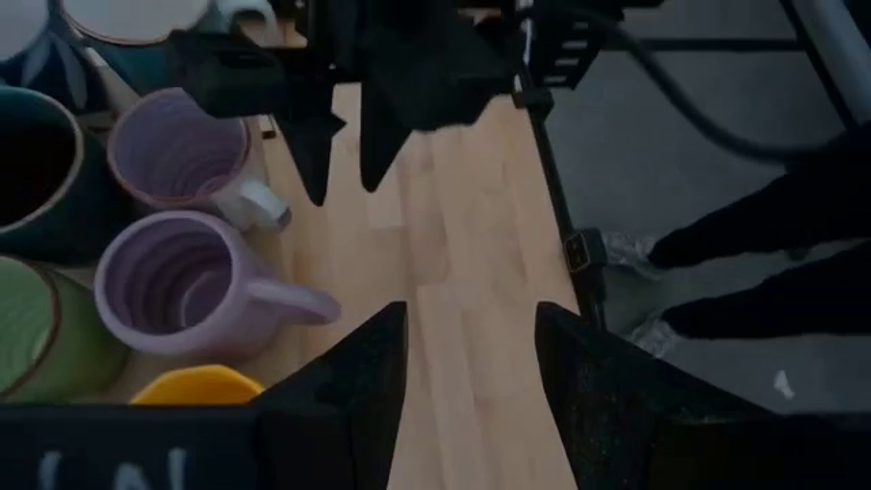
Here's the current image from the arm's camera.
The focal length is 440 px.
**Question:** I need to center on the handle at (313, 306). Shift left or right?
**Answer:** I'm going with left.

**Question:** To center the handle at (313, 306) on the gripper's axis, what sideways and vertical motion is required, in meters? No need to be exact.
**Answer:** It's 0.09 meters left and 0.07 meters down in the gripper's frame.

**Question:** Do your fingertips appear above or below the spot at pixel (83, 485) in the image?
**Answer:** In the image, the fingertips are above the spot at pixel (83, 485).

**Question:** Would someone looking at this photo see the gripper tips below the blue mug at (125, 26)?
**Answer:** Yes.

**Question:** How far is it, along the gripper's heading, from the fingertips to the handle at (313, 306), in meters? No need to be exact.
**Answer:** 0.15 meters from the fingertips.

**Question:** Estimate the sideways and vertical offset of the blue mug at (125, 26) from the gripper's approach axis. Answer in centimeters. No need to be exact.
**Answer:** It's 22 centimeters left and 10 centimeters up.

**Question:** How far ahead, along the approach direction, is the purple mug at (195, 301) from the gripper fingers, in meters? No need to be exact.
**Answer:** About 0.20 meters along the axis.

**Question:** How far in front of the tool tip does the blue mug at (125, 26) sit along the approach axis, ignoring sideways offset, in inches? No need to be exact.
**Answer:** About 9 inches.

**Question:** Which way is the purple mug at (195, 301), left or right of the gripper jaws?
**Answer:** Hmm, left.

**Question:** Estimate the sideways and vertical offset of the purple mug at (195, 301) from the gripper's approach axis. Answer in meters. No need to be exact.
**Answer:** Go 0.20 meters left and 0.10 meters down.

